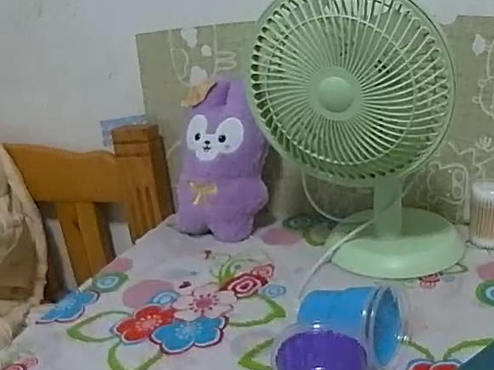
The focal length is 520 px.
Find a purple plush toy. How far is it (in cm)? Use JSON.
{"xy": [219, 192], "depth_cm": 69.3}
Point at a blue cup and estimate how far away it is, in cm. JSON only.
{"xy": [365, 314], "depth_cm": 40.5}
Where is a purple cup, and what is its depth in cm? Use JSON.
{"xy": [319, 364], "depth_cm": 35.5}
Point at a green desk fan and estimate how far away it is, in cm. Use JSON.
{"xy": [352, 69], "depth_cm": 46.8}
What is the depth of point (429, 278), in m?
0.569
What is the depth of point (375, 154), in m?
0.501
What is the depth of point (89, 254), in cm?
91.8
